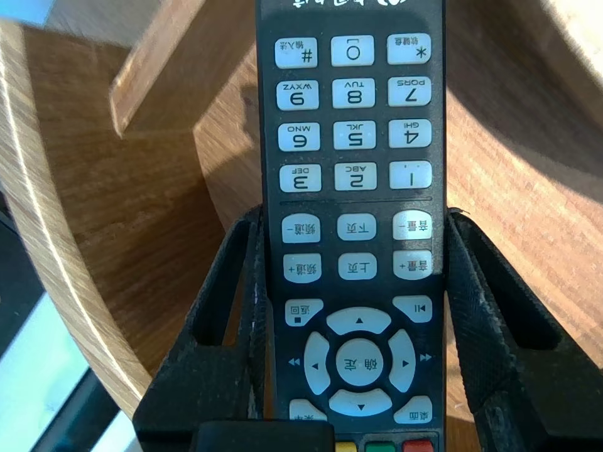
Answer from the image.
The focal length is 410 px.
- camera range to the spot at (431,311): 10.0 cm.
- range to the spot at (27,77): 13.3 cm.
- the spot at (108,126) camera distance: 16.6 cm.
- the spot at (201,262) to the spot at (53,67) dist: 10.6 cm.
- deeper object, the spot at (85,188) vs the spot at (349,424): The spot at (85,188).
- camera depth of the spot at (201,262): 20.7 cm.
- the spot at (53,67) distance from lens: 14.3 cm.
